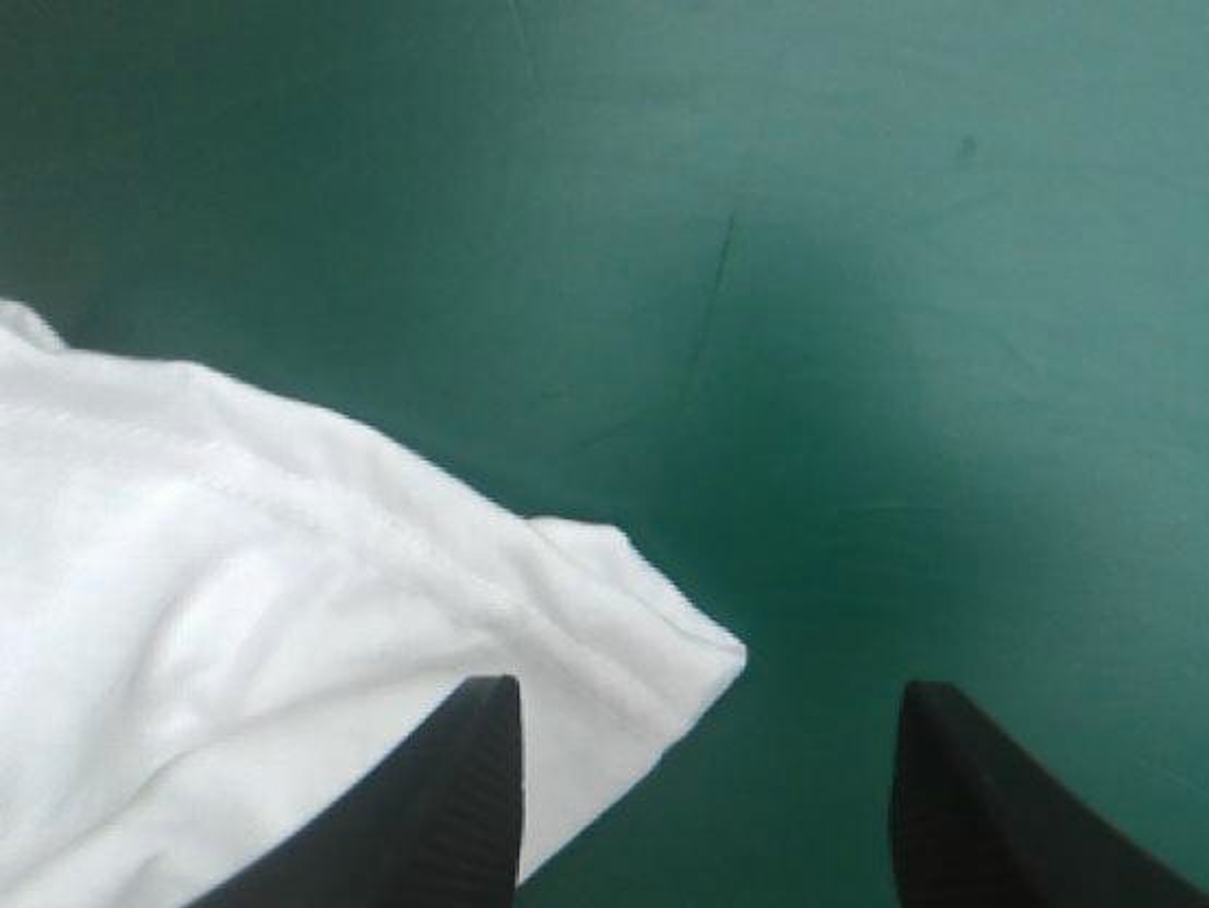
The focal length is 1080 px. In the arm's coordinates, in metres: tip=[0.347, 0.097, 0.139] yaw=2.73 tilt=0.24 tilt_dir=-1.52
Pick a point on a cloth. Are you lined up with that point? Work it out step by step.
Cloth: pixel (249, 588)
Spot straight below the gripper: (738, 626)
Error right in the image ≈ -0.077 m
Error up in the image ≈ 0.004 m
Image right, in the arm's axes = (cos(yaw), sin(yaw)) = (cos(2.73), sin(2.73)) = (-0.916, 0.400)
Image up, in the arm's axes = (-sin(yaw), cos(yaw)) = (-0.400, -0.916)
Move = error right × image right + error up × image up = -0.077 × (-0.916, 0.400) + 0.004 × (-0.400, -0.916) = (0.069, -0.034) m
New position = tip + move = (0.347, 0.097) + (0.069, -0.034) = (0.416, 0.063) m
Length of the move = √(0.069² + (-0.034)²) = 0.077 m
Lined up (within 0.02 m)? 0.077 ≥ 0.02, so no
